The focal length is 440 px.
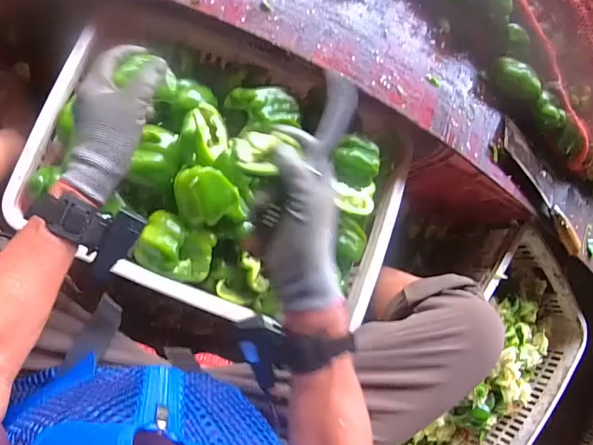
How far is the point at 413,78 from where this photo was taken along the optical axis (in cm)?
61.2

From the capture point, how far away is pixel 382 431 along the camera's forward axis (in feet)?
1.51

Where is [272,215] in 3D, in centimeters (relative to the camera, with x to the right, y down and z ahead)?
(-2.1, -0.6, 39.1)

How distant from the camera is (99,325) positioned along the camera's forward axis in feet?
1.36

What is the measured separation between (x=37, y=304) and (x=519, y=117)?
75.3 cm

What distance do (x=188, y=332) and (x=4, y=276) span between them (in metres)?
0.54

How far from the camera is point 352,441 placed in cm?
36.1

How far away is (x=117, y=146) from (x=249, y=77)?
314 millimetres

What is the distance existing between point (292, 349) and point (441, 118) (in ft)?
1.36

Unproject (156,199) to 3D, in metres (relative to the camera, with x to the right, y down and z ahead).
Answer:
(-0.193, -0.033, 0.593)

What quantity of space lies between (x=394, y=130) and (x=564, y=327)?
605 mm

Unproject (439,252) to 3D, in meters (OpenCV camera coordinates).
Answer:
(0.321, 0.060, 0.941)

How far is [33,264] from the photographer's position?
31.6 cm

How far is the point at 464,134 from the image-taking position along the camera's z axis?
0.63m

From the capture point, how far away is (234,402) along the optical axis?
1.026ft

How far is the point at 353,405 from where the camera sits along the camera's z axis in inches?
14.65

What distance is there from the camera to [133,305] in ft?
2.53
